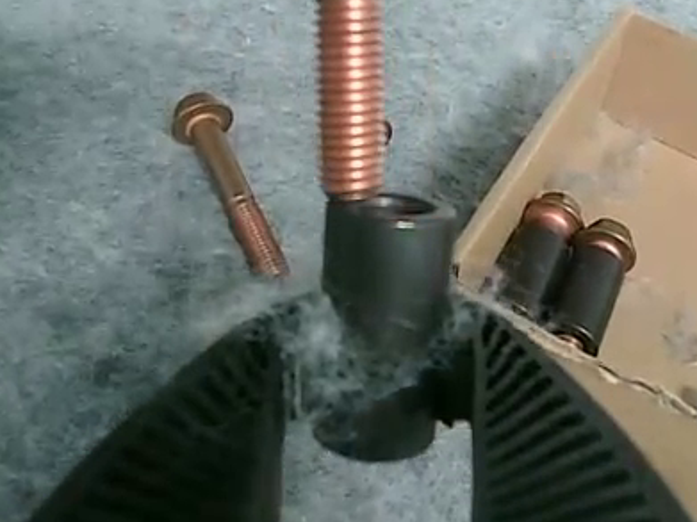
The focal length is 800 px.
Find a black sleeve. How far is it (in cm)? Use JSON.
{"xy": [387, 264], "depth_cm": 10.5}
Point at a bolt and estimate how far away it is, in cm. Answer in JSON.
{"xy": [350, 70], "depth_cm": 11.2}
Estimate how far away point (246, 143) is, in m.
0.287
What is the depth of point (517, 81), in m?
0.355
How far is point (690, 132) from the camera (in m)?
0.330
